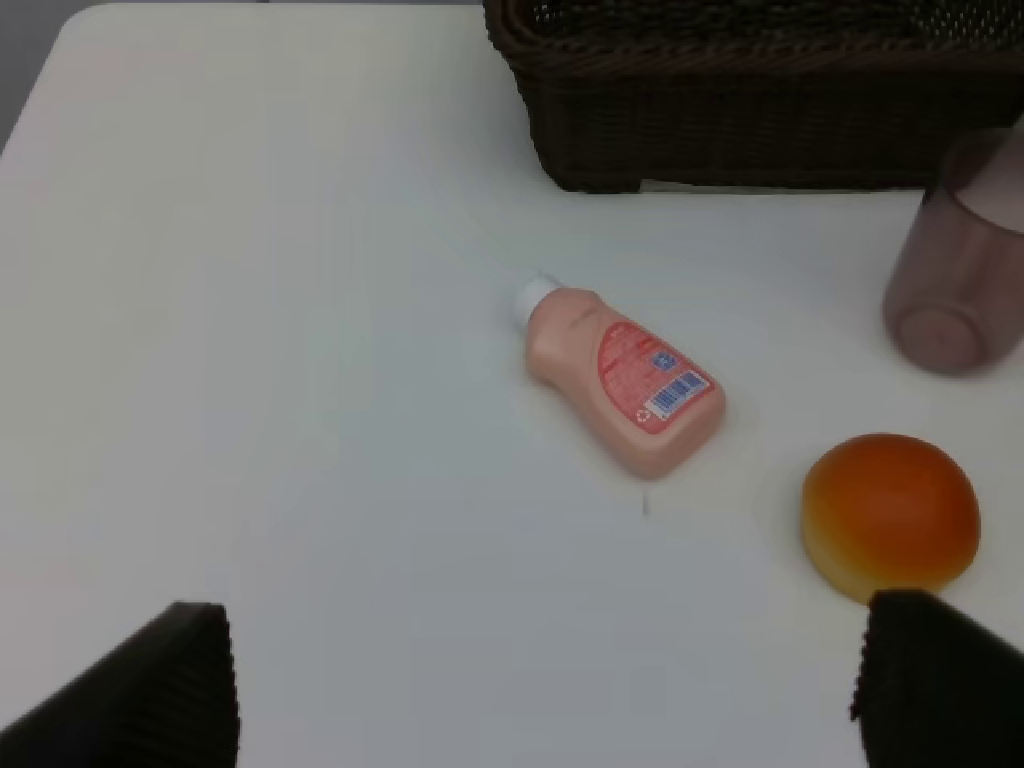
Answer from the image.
Which appears later when sweeping across the photo from right to left, the bun or the pink bottle at (642, 396)?
=> The pink bottle.
With pixel x growing to the right, is the x of the pink bottle at (642, 396) minus the x of the bun positive or negative?
=> Negative.
